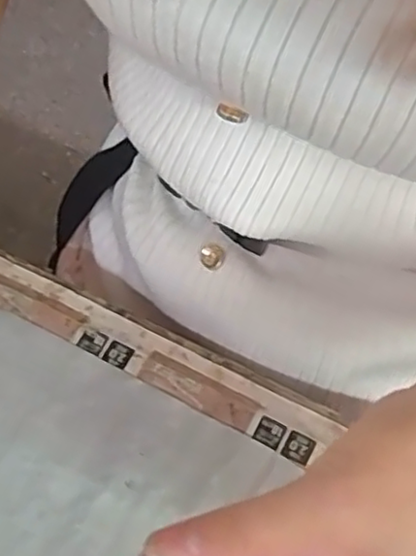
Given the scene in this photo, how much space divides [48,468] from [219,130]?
6.65 inches

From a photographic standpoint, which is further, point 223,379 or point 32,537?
point 223,379

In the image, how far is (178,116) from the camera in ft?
1.01

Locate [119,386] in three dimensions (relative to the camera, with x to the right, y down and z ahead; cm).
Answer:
(-4.2, 5.2, 31.4)

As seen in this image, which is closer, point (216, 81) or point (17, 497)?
point (216, 81)

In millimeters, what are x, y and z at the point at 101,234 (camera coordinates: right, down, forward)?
(-67, -27, 421)

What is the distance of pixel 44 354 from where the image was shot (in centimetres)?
32.1

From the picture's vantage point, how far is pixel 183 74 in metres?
0.26

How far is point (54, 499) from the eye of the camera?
0.29 meters

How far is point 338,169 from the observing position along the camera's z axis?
280 millimetres

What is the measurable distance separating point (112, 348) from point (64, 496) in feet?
0.24

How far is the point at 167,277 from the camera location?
34.9 cm

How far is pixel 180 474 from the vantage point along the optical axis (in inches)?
11.54

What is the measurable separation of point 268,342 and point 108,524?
119mm

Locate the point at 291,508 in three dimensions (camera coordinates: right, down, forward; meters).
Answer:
(0.023, 0.064, 0.181)

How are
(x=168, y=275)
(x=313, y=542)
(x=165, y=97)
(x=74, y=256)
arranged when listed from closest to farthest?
(x=313, y=542)
(x=165, y=97)
(x=168, y=275)
(x=74, y=256)

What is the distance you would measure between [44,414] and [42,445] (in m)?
0.01

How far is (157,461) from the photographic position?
0.30m

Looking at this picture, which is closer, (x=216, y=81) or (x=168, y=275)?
(x=216, y=81)

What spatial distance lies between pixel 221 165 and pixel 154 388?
0.11m

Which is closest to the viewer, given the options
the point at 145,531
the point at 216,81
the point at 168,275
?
the point at 216,81

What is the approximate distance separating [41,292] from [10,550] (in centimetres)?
12.6

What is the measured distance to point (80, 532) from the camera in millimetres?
284
